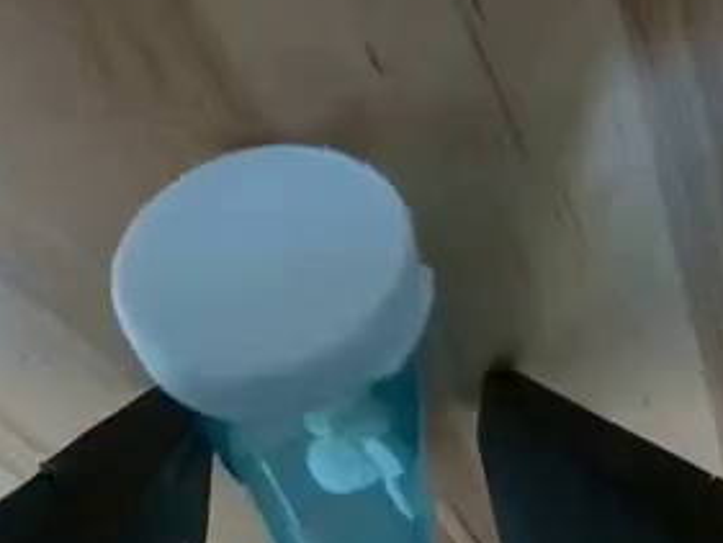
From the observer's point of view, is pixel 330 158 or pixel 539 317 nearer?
pixel 330 158

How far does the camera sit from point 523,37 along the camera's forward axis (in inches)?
3.02

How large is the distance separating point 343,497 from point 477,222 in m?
0.03

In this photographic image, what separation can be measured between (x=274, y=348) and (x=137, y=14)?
1.29 inches

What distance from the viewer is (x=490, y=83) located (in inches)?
3.15

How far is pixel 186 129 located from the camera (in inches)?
3.25

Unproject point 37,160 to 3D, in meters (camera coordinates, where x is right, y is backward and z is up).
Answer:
(-0.034, -0.085, 0.012)

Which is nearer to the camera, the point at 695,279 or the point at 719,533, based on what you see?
the point at 719,533

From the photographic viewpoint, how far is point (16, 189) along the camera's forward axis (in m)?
0.09

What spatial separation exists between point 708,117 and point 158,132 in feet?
0.18

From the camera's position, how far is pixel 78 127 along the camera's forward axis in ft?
0.27

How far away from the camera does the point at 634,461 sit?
0.262 feet

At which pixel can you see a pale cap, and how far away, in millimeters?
(281, 297), 78 millimeters

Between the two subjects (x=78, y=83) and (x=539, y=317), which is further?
(x=539, y=317)

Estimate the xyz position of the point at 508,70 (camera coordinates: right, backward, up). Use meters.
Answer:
(0.013, -0.079, 0.019)

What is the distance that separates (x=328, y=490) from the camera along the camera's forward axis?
9.3 centimetres

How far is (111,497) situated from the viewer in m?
0.07

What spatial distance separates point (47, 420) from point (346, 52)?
0.08m
